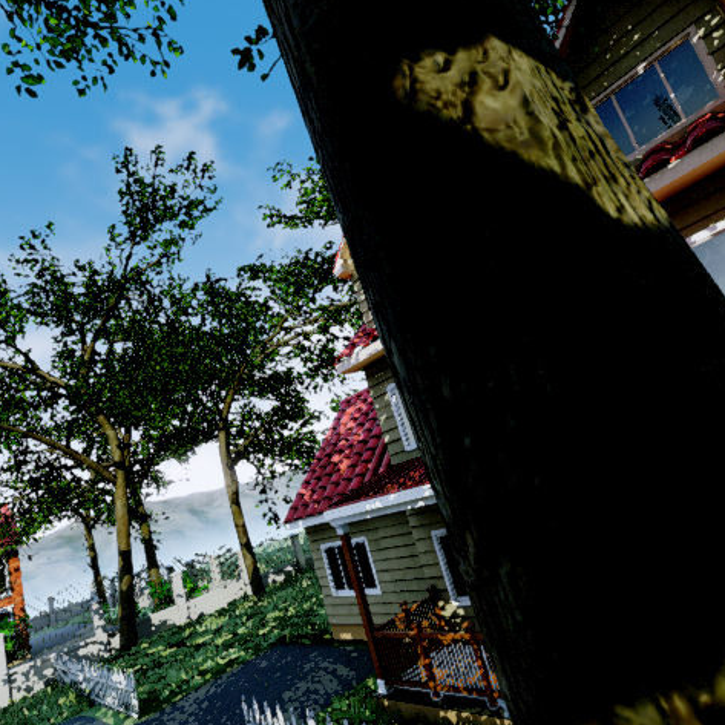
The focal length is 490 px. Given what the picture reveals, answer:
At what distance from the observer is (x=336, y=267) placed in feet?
35.5

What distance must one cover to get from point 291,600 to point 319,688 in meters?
10.0

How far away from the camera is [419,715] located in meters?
7.30

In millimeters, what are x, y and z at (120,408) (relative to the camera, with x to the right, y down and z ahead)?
(-10158, 1968, 20522)

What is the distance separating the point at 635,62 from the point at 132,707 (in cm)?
1658

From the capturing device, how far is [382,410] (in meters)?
10.4

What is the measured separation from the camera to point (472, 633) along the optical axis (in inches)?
266

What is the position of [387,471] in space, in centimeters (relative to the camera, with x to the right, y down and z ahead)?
(48, 218, 968)

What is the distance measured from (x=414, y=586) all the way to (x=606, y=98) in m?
10.00

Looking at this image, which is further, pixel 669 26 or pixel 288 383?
pixel 288 383

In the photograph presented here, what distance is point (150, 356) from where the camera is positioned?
874 inches

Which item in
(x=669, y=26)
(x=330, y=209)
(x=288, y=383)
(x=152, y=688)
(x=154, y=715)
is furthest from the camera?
(x=330, y=209)

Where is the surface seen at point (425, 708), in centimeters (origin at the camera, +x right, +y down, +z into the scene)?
(93, 517, 720)

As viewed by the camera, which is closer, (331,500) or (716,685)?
(716,685)

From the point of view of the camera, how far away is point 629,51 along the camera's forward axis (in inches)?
265

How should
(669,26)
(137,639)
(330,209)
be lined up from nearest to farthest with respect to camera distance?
(669,26) → (137,639) → (330,209)

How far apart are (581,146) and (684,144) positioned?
6676mm

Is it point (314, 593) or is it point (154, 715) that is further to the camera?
point (314, 593)

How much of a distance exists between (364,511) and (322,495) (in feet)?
18.3

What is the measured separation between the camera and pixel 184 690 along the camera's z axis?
499 inches

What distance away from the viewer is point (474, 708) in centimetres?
666

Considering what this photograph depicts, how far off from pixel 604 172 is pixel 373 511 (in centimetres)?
749

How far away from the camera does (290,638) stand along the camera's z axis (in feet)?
46.9
